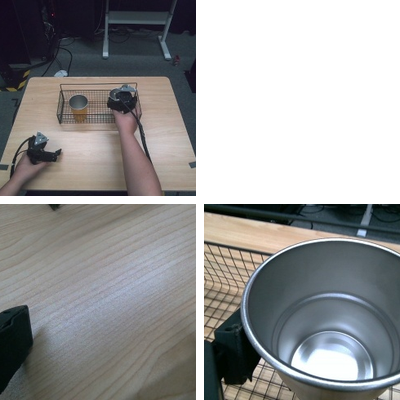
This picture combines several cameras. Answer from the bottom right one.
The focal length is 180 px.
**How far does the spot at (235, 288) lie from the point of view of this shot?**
~26.0 cm

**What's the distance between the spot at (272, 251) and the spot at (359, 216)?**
~154.9 cm

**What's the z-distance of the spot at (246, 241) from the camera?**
~32.7 cm

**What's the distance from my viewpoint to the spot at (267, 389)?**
~17.7 cm

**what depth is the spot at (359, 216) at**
~156.5 cm

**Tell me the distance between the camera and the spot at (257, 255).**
~30.1 cm

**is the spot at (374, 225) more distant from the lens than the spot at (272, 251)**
Yep

